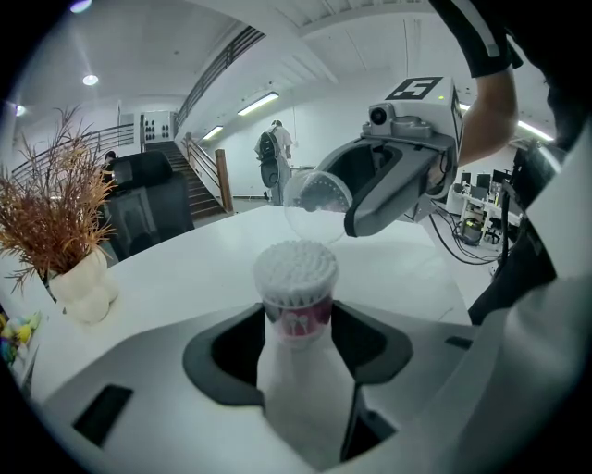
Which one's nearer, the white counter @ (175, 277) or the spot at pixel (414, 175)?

The spot at pixel (414, 175).

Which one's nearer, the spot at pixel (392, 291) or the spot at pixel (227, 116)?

The spot at pixel (392, 291).

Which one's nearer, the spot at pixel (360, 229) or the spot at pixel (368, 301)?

The spot at pixel (360, 229).

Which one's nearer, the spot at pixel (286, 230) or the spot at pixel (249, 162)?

The spot at pixel (286, 230).

